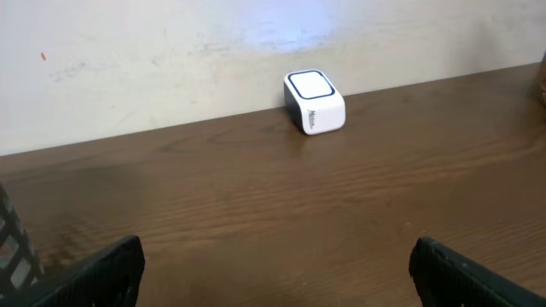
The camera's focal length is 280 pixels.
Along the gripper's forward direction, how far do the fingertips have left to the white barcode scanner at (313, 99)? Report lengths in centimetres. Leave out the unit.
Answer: 42.1
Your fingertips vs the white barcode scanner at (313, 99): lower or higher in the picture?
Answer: lower
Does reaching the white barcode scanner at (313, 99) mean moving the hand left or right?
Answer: right
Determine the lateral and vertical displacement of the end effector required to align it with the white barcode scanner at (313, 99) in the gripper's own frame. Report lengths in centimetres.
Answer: right by 6.8 / down by 5.9
